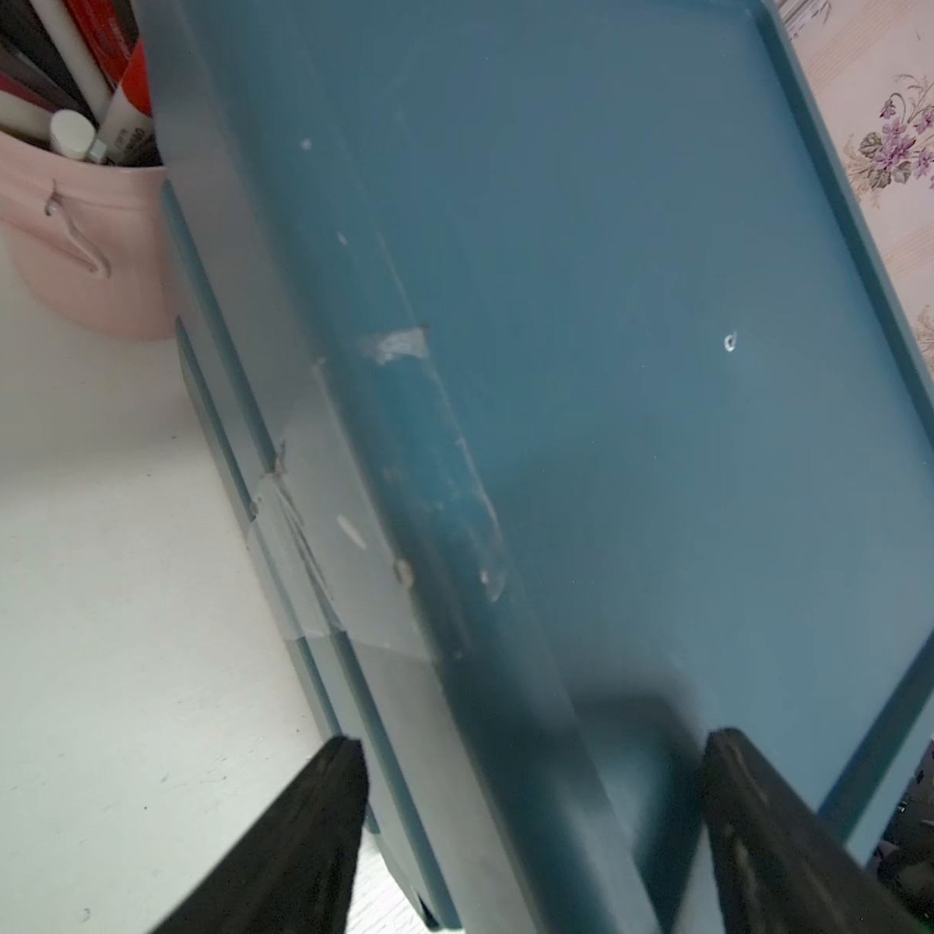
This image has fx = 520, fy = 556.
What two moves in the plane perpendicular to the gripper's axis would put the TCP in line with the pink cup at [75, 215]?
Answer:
153 millimeters to the left, 78 millimeters up
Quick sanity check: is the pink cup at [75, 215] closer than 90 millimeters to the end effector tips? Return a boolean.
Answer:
False
